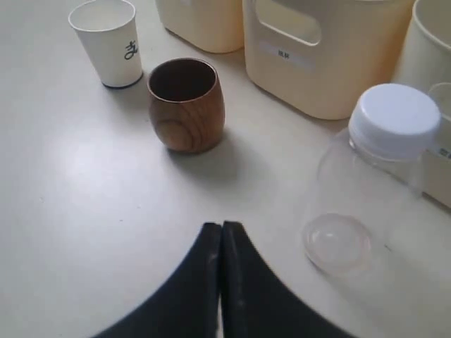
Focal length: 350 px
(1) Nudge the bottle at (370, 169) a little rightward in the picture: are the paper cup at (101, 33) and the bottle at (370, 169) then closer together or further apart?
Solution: Further apart.
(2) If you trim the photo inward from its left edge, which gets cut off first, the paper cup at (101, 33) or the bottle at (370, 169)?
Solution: The paper cup.
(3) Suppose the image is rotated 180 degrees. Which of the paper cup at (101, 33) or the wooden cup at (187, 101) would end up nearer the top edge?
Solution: The wooden cup.
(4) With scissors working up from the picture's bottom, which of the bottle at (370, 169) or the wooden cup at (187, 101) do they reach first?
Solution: The bottle.
